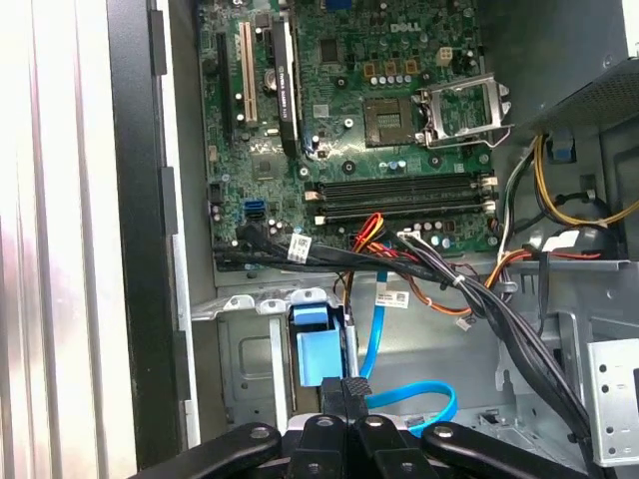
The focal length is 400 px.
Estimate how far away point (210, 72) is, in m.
0.34
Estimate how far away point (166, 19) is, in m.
0.19
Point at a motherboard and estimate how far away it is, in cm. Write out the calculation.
Location: (324, 122)
Endpoints: (206, 127), (485, 127)
Span in the image = 485 - 206 = 279 px
Actual span ≈ 23.3 cm
Depth = focal length × actual span / span in the image = 400 × 23.3 / 279 = 33.4 cm
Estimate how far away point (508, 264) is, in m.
0.32
